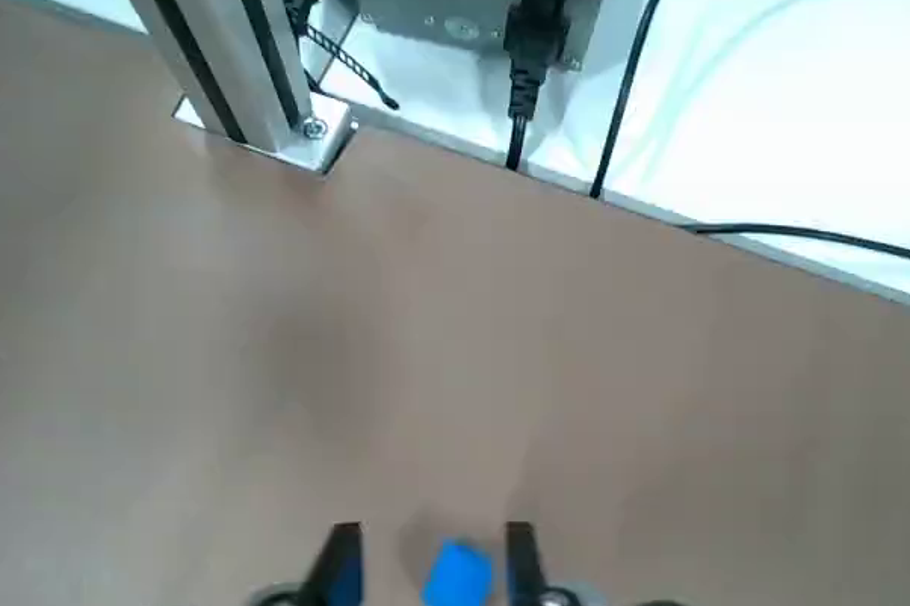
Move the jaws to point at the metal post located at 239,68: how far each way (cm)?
7.9 to the left; 15.0 up

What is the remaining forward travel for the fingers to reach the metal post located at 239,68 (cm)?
8.2

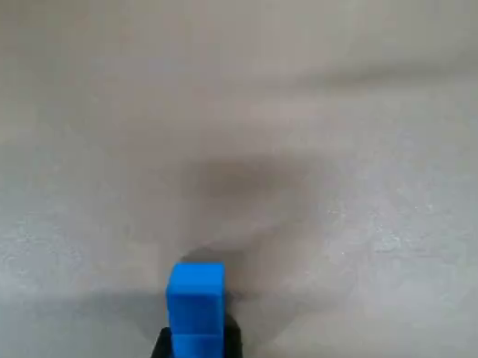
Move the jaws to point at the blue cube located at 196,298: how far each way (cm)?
0.0 to the left; 3.1 up

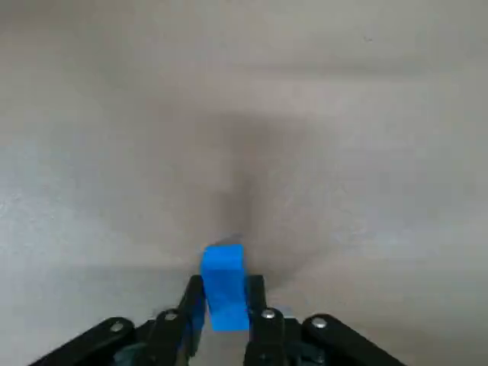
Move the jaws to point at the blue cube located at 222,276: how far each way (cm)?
0.2 to the left; 1.5 up

